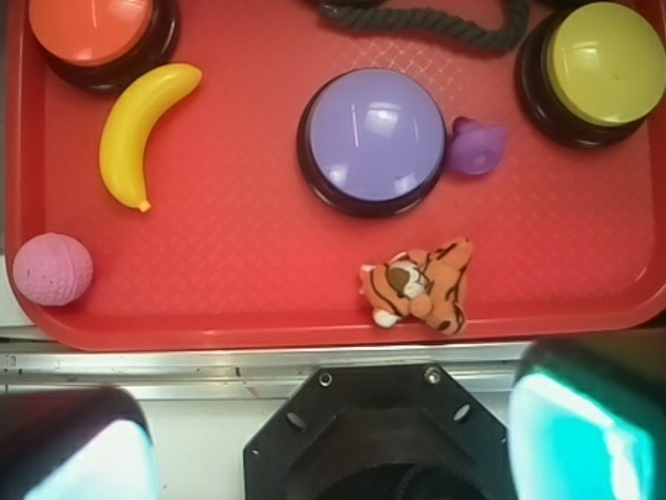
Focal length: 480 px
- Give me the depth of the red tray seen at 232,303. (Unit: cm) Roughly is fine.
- Roughly 29 cm from the viewpoint.
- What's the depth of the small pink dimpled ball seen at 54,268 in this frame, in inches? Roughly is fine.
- It's roughly 10 in from the lens.
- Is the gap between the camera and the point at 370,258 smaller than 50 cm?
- Yes
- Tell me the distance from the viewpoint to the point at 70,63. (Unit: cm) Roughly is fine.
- Its depth is about 27 cm.
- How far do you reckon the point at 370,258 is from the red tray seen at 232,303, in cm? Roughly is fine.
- It comes to 9 cm.
